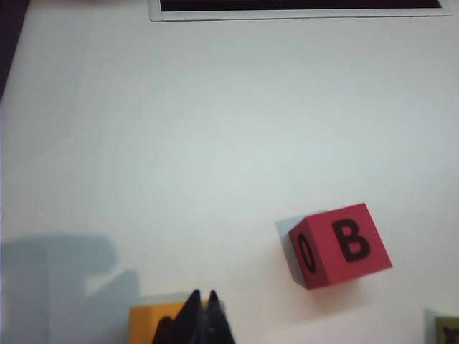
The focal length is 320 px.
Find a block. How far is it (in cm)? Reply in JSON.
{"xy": [338, 247], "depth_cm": 23.9}
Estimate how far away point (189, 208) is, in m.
0.289
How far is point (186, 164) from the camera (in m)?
0.307
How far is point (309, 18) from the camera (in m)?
0.407
